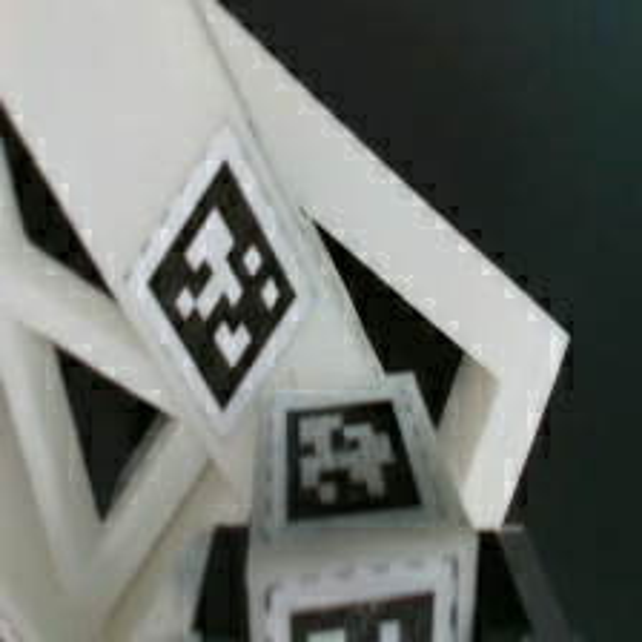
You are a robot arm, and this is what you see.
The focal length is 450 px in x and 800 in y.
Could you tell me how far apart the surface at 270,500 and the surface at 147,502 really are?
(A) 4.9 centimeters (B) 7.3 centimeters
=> A
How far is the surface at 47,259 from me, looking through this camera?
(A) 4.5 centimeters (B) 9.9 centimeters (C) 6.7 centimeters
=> B
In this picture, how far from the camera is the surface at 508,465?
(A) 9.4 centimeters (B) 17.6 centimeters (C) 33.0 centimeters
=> B
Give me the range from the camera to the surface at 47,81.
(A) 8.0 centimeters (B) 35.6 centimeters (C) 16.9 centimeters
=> A
